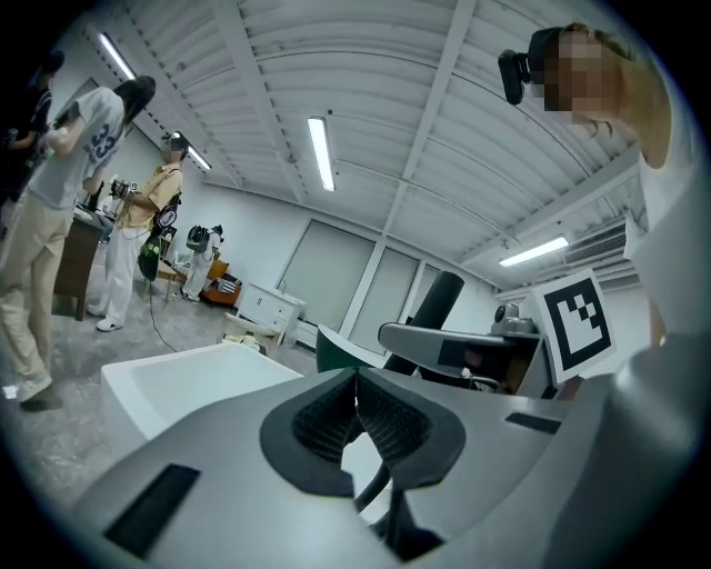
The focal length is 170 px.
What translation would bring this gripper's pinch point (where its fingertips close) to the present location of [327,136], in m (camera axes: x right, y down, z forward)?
(-0.304, -1.698, 1.351)

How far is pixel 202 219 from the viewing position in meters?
3.472

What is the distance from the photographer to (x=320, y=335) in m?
1.870

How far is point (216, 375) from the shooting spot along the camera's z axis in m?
0.614

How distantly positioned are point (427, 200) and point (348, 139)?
1387 millimetres

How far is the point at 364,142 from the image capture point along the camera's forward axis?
1.701 meters

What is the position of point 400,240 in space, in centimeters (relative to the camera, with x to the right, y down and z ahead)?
(99.7, -99.5, 349.7)

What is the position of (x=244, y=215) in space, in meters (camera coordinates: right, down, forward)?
(-2.701, -1.770, 3.543)

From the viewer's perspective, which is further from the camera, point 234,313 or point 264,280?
point 264,280

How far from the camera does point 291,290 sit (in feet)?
11.081

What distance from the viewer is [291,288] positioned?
338.4cm

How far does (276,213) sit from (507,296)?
549.2cm

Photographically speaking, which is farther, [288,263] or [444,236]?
[288,263]

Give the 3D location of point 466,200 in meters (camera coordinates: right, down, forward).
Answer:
(1.514, -1.168, 1.889)

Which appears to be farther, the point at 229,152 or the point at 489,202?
the point at 229,152

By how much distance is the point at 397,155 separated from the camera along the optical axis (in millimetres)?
1719

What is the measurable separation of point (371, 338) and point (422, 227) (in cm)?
234.2

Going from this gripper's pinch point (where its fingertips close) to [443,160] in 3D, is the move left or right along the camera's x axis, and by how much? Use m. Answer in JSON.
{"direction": "right", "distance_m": 1.010}

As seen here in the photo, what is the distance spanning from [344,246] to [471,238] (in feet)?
8.057

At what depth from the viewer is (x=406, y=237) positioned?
3282mm

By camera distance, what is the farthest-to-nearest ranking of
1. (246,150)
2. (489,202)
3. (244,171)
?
(244,171)
(246,150)
(489,202)

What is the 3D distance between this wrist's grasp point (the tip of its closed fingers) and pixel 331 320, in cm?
328.4

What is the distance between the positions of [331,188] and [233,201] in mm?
3182

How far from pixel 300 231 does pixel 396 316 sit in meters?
2.734

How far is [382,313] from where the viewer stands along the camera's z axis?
3301mm

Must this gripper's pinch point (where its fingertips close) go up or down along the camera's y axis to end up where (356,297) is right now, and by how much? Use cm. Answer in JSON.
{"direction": "down", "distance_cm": 15.9}

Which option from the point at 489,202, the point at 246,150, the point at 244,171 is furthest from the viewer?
the point at 244,171
